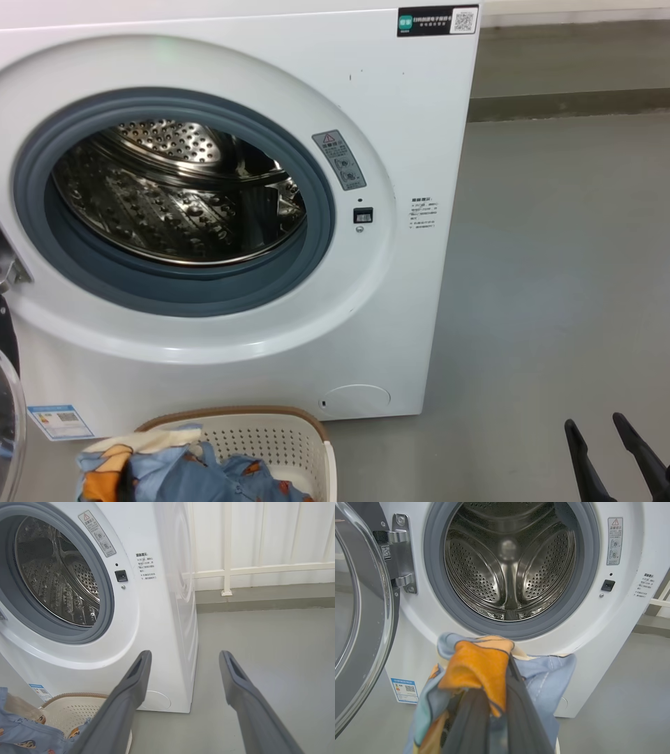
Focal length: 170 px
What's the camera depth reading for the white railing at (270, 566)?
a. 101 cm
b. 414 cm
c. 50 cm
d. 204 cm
a. 101 cm
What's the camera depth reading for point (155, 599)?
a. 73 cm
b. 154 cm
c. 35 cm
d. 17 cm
c. 35 cm
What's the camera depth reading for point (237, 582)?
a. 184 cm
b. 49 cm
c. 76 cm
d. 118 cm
d. 118 cm
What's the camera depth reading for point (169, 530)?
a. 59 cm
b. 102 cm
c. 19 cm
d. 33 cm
d. 33 cm
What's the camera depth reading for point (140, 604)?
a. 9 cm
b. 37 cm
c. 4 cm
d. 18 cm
b. 37 cm
